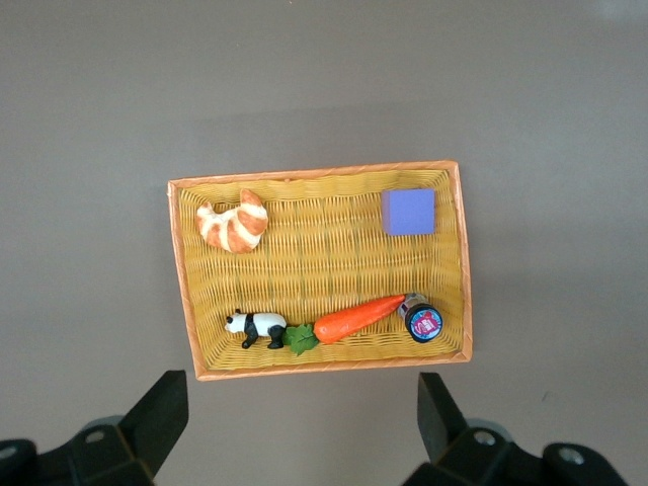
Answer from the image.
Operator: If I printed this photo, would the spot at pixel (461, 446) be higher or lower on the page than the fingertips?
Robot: lower
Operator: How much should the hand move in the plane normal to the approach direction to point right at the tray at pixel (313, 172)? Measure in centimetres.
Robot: 0.9 centimetres left / 13.0 centimetres up
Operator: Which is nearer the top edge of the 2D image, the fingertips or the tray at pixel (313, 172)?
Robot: the tray at pixel (313, 172)
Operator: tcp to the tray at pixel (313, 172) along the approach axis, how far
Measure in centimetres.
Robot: 37.7 centimetres
